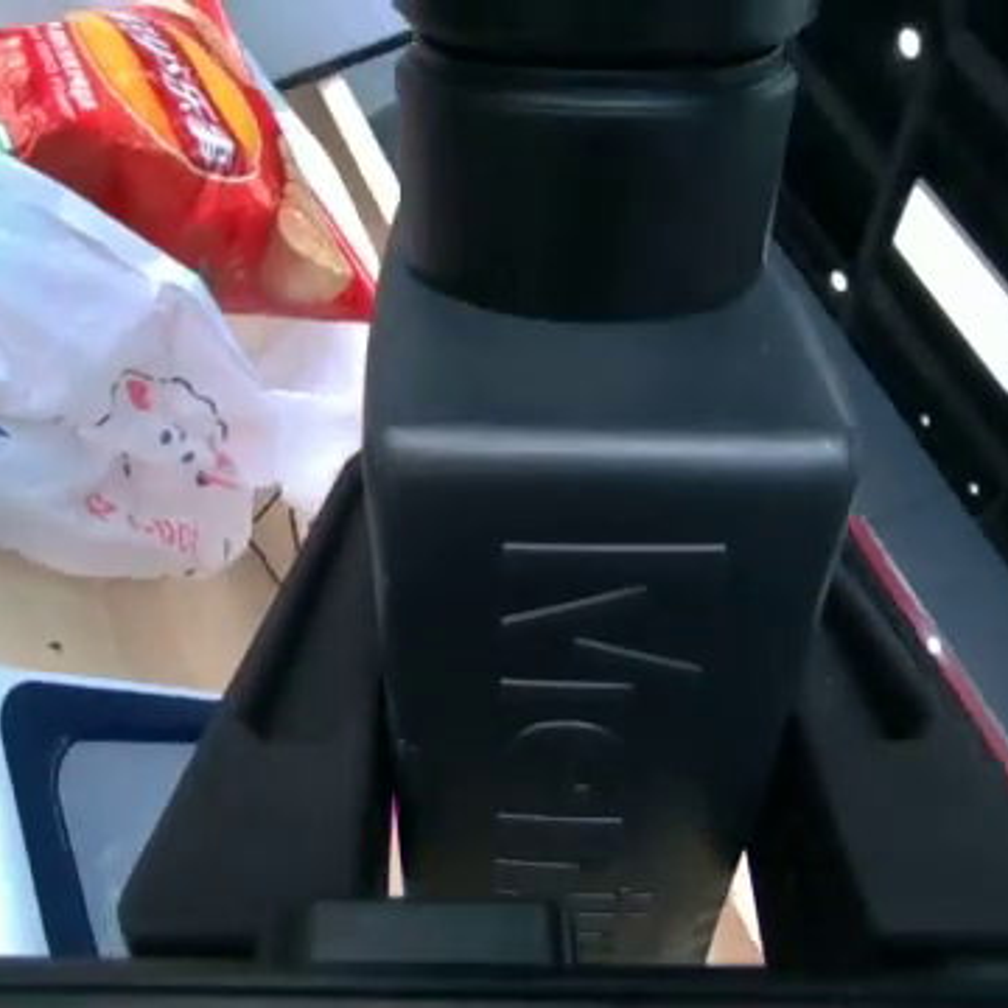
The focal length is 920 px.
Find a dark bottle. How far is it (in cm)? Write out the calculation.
Location: (611, 480)
Edge pixels: (368, 481), (852, 481)
Span in pixels = 852 - 368 = 484 px
Real span ≈ 3.3 cm
Distance = focal length · real span / span in pixels = 920 · 3.3 / 484 = 6.3 cm
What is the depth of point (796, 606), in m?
0.07
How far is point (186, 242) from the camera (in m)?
0.33
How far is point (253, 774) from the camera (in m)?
0.07
